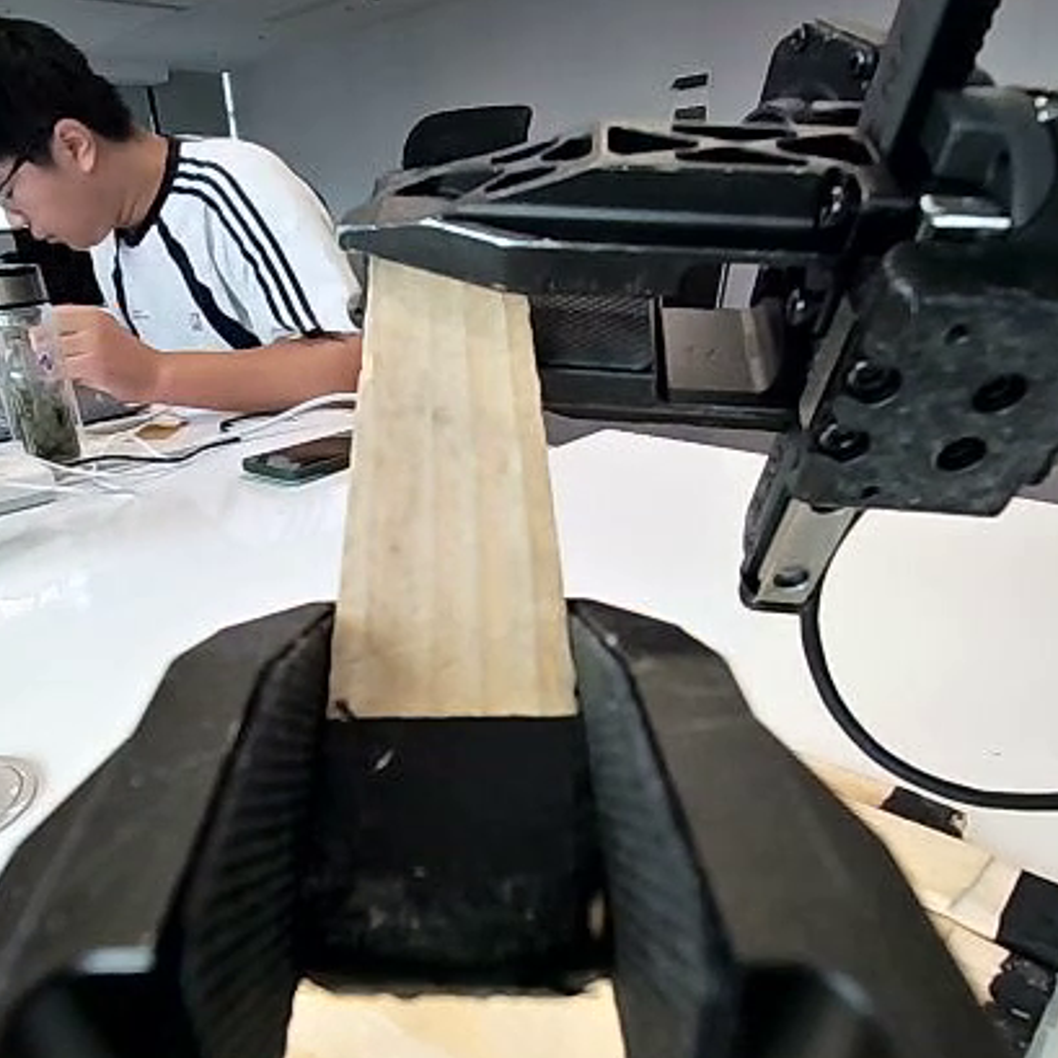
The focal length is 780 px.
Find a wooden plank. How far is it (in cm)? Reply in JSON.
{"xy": [451, 629], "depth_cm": 9.0}
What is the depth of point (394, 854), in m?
0.071
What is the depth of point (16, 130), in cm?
90.3
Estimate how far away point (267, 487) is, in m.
0.668
